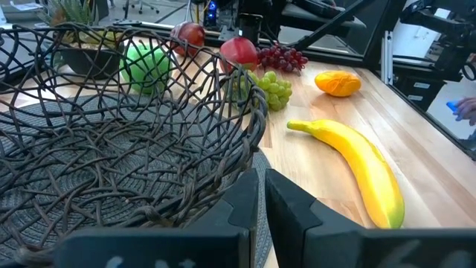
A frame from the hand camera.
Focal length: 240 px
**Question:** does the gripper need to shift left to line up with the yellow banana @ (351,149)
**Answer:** no

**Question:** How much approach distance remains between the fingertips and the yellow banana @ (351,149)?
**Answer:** ~15.1 cm

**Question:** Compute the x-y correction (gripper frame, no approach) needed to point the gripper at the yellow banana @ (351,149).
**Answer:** right by 11.4 cm, down by 5.0 cm

